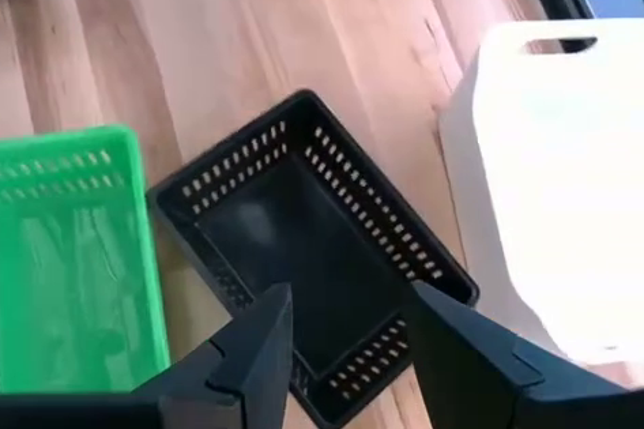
How far laterally do the gripper fingers have to travel to be aligned with the white basket at column 588, row 184 in centimetres? Round it.
Right: 20 cm
Compute the distance from the fingertips to the black basket at column 304, row 239. Answer in centimetres. Round it.
19 cm
Which way should I jog the tool to line it up with the green basket at column 18, row 264, left or right?
Left
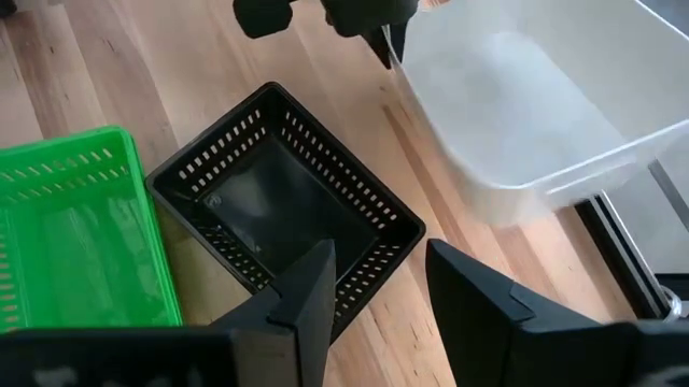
How far laterally do the gripper fingers have to travel to be aligned with the black basket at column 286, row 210 in centimetres? Round it.
Left: 6 cm
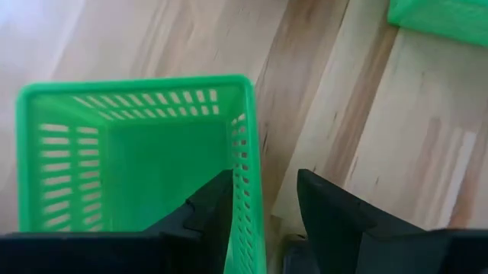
How far laterally do the gripper fingers have to travel to be aligned with the green basket at column 145, row 152 in centimetres? Round it.
Left: 8 cm
